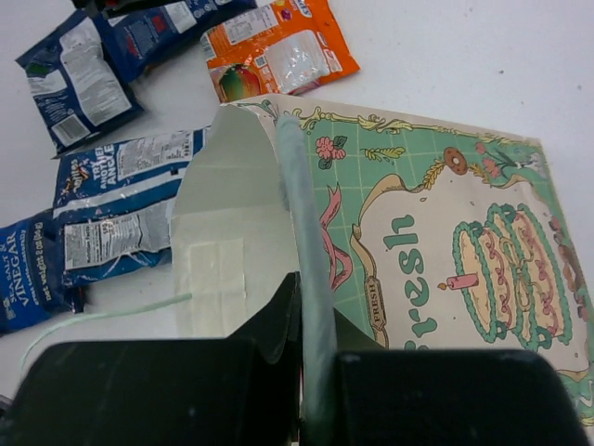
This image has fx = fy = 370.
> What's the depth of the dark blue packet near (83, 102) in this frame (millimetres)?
around 444 mm
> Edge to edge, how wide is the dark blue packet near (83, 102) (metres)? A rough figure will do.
around 0.10 m
